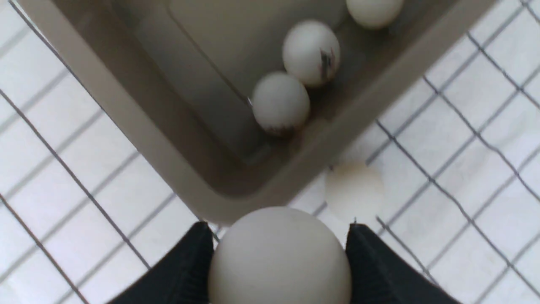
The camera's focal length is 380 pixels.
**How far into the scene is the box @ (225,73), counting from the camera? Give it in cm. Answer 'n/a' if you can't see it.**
~27.6 cm

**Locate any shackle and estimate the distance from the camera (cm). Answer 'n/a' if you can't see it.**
n/a

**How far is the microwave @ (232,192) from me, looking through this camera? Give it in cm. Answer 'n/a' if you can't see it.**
n/a

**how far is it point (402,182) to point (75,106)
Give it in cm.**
~24.2 cm

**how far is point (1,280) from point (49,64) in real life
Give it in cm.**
~15.6 cm

